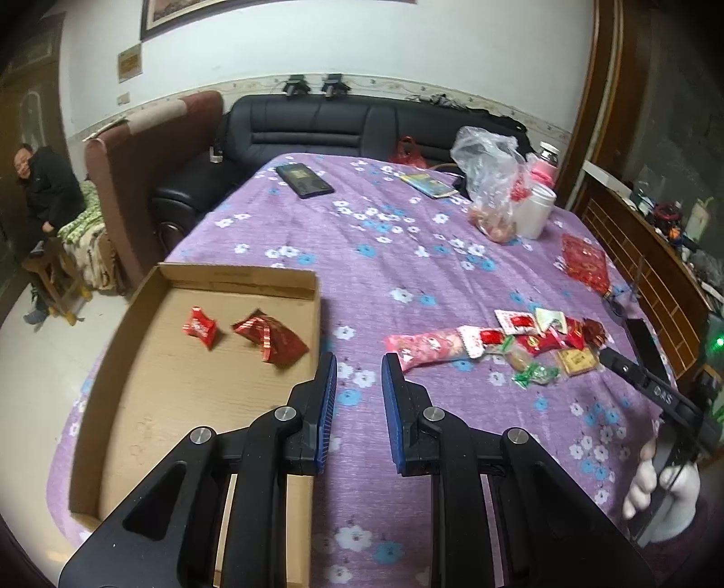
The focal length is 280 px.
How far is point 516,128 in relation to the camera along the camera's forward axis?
1244mm

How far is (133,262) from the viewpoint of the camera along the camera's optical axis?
3.483ft

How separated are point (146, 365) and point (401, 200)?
19.61 inches

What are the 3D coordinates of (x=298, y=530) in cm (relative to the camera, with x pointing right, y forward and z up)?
(-4.4, 14.8, -17.4)

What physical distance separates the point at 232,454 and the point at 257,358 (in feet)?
0.66

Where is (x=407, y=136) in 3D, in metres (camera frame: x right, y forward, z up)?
(0.234, 1.153, 0.753)

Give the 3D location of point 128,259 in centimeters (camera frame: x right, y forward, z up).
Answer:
(-115.9, 104.6, 18.5)

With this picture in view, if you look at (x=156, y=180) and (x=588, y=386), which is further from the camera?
(x=156, y=180)

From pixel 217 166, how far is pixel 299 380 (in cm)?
141.3

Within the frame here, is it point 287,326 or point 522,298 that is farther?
point 522,298

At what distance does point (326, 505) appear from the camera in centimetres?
17.0

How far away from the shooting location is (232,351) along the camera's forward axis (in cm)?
25.2

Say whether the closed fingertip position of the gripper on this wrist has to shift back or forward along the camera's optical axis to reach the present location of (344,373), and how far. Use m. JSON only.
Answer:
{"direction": "forward", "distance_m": 0.127}

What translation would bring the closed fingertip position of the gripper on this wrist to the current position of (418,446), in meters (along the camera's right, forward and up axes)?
(0.017, -0.061, -0.008)

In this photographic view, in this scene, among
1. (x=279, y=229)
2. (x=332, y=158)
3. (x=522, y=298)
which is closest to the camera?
(x=522, y=298)

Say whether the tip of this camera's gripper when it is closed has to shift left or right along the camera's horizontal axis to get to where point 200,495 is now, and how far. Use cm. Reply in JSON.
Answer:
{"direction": "left", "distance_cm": 3.6}

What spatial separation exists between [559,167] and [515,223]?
1492 millimetres

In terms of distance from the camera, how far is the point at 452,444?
0.06 m

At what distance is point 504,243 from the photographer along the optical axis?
0.45 metres

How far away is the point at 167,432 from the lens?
18.0 cm

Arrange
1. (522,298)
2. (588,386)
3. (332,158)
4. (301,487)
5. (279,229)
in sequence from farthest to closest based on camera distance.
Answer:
(332,158)
(279,229)
(522,298)
(588,386)
(301,487)

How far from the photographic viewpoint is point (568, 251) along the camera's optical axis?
1.526 feet

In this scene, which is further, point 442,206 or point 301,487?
point 442,206

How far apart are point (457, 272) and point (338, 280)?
0.549 ft

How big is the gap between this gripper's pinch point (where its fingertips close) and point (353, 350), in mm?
148

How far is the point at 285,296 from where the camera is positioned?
311 millimetres

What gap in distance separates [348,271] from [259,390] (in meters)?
0.19
